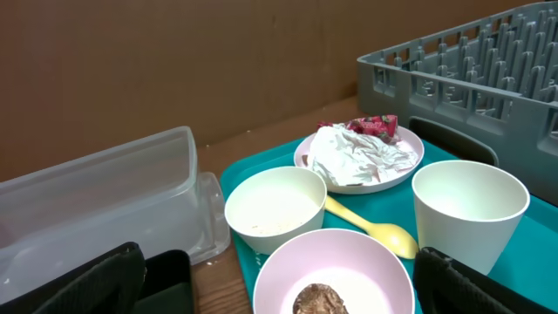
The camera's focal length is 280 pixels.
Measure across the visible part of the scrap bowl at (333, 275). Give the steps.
True span ≈ 11.8 cm
Opposite edges: (260, 271), (405, 271)
Span in the image = 405 - 260 = 145 px
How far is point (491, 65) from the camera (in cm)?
57.3
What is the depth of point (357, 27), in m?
0.613
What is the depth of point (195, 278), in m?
0.317
